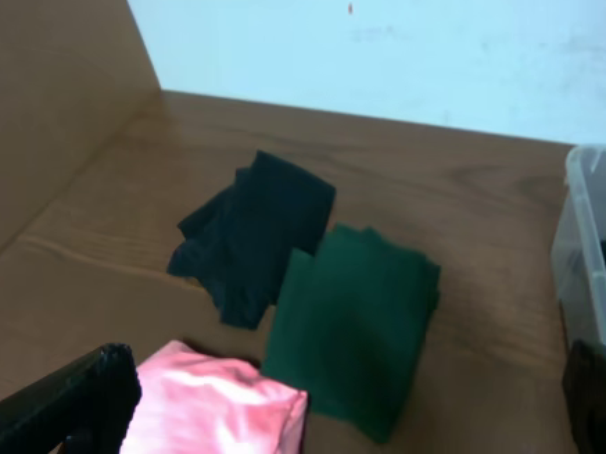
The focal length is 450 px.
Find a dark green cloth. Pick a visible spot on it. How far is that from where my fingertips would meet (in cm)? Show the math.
Where the fingertips would meet: pixel (336, 364), depth: about 9.5 cm
Dark green cloth: pixel (359, 292), depth: about 40.0 cm
Ahead = object depth - fingertip depth = 40.0 - 9.5 = 30.5 cm
Right of the fingertips: about 1.8 cm
Down from the fingertips: about 4.3 cm
Distance = sqrt(ahead^2 + right^2 + down^2) = sqrt(30.5^2 + 1.8^2 + 4.3^2) = 30.9 cm
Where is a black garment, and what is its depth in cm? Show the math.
Pixel: (261, 218)
Edges: (206, 289), (301, 168)
Apparent size = sqrt((301 - 206)^2 + (289 - 168)^2) = 154 px
Real size: about 18.0 cm
Distance from the camera = focal length * real size / apparent size = 450 * 18.0 / 154 = 52.6 cm
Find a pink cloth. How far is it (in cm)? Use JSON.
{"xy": [212, 410], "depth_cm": 36.3}
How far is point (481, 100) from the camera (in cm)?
62.3
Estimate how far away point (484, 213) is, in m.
0.550
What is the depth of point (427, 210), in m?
0.557
